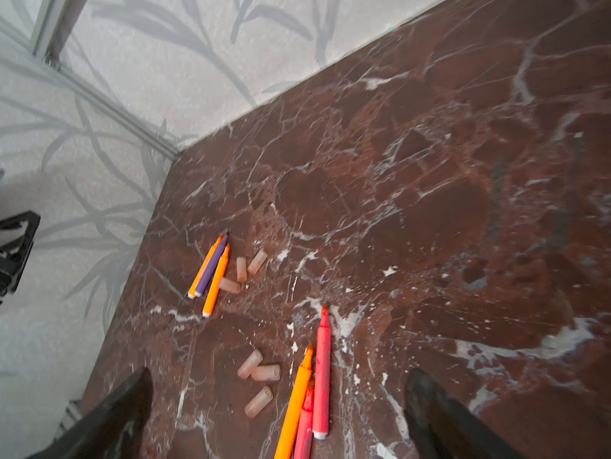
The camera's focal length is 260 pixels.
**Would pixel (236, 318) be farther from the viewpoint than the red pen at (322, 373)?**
yes

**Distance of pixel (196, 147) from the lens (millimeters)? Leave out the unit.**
750

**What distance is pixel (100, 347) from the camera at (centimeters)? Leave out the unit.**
64.5

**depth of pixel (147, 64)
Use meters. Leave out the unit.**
0.596

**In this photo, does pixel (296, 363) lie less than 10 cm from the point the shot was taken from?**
no

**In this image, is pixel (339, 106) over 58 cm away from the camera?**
no

